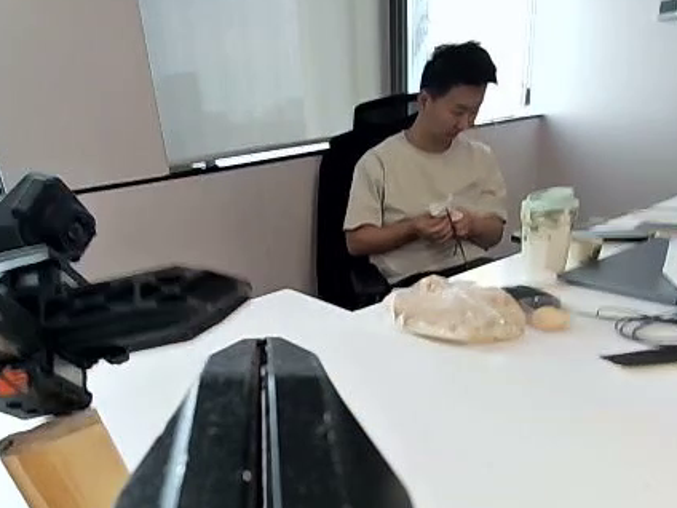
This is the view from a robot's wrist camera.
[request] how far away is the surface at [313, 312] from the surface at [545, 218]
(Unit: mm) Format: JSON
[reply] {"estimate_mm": 432}
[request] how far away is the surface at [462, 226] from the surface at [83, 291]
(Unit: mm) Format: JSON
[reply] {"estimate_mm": 1241}
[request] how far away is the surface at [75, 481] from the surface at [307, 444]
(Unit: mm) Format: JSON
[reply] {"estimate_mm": 202}
